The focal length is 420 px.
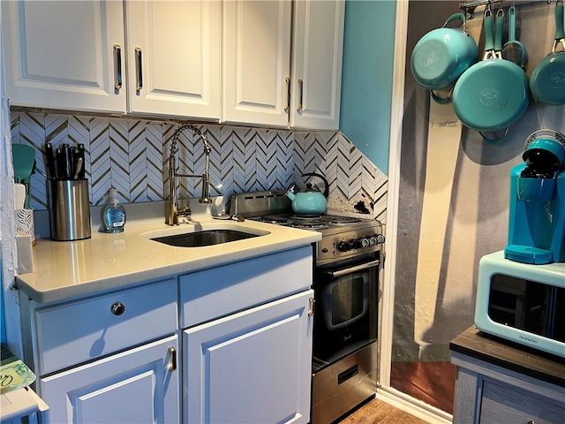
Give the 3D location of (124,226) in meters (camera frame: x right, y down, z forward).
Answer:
(-0.69, 0.06, 1.83)

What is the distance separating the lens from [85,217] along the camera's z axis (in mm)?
1616

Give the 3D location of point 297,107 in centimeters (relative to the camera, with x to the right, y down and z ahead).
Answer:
(7, -52, 206)

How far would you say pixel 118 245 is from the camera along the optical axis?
1535 millimetres

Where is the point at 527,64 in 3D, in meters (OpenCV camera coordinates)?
(0.99, -0.60, 1.68)

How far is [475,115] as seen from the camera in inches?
67.6

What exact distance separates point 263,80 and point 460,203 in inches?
42.2

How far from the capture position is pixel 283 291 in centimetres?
171

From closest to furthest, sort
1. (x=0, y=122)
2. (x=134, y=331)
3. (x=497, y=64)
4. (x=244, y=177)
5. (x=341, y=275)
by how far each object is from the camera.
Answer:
(x=0, y=122)
(x=134, y=331)
(x=497, y=64)
(x=341, y=275)
(x=244, y=177)

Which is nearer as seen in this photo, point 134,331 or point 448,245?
point 134,331

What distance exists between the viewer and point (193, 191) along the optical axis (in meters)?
2.11

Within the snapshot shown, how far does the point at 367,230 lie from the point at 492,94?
825 mm

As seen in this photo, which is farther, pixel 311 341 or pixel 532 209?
pixel 311 341

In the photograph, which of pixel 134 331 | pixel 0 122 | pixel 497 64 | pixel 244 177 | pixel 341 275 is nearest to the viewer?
pixel 0 122

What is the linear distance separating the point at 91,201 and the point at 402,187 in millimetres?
1472

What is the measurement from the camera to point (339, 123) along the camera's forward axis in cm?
235

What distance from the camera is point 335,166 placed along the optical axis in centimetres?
242

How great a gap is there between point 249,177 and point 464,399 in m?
1.57

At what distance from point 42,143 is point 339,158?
58.2 inches

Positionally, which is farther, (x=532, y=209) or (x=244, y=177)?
(x=244, y=177)

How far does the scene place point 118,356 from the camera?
1202 mm

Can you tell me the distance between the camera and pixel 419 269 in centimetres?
211

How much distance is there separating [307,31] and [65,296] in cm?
163
